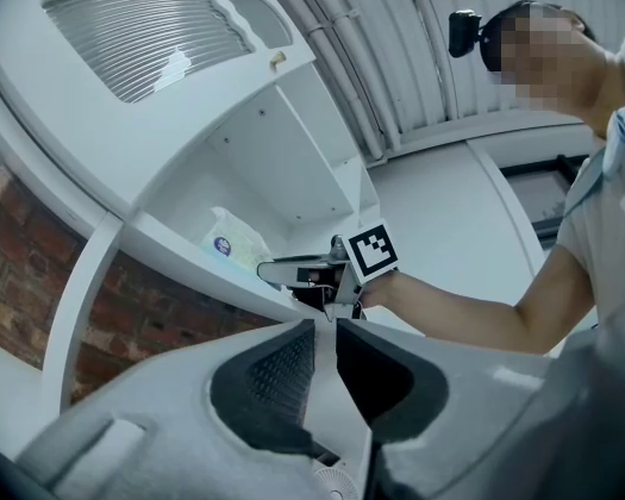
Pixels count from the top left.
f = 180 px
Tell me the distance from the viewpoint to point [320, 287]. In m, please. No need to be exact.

0.27

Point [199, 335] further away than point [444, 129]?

No.

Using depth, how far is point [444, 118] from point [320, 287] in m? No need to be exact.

1.89

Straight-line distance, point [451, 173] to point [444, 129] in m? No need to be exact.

0.47

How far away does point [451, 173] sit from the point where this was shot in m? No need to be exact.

1.04

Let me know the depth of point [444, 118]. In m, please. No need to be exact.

1.12

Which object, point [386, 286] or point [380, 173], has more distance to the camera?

point [380, 173]

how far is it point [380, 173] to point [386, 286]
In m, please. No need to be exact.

1.51

